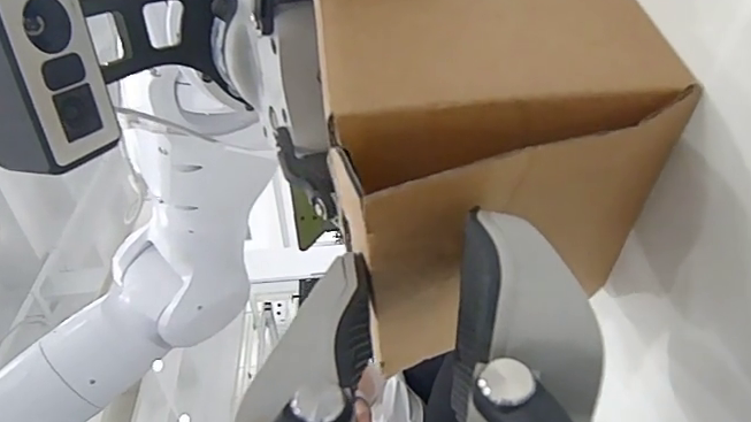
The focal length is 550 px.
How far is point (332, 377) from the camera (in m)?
0.09
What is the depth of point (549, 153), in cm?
11.1
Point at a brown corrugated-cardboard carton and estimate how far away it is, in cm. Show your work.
Location: (488, 66)
Endpoints: (330, 160), (685, 124)
Size in pixels = sqrt((685 - 330)^2 + (160 - 124)^2) = 357 px
True size: about 7.7 cm
Depth = focal length * true size / size in pixels = 550 * 7.7 / 357 = 11.9 cm
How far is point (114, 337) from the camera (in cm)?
49.8
